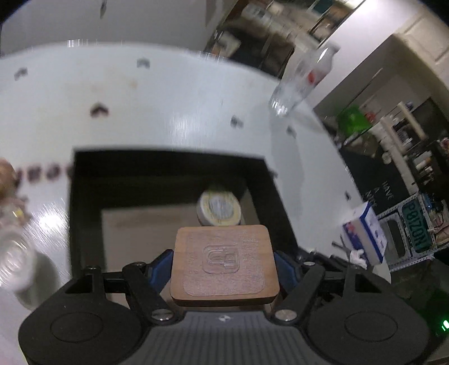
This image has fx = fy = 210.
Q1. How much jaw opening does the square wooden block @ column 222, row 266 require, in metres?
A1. 0.064 metres

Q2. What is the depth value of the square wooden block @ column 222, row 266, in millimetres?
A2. 125 millimetres

